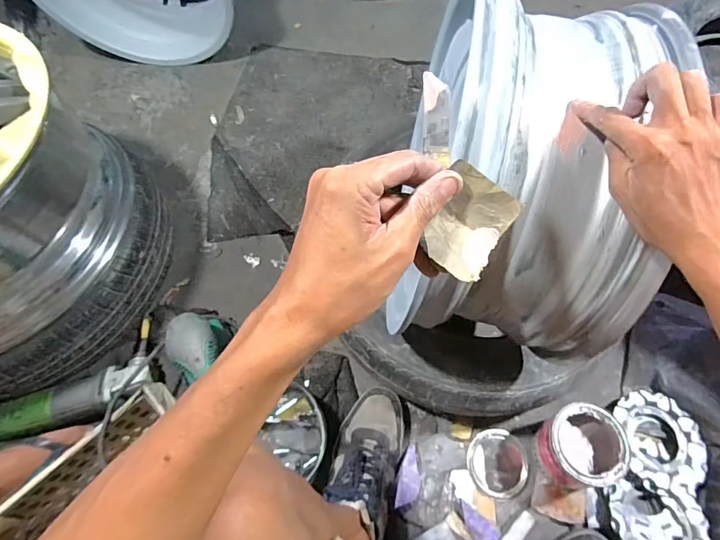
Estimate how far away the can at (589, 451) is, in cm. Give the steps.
Edge pixels: (537, 446), (628, 446)
Actual size ≈ 14.3 cm
Apparent size = 628 - 537 = 91 px
Focal length ≈ 430 px
Distance = focal length · actual size / apparent size = 430 · 14.3 / 91 = 67.6 cm
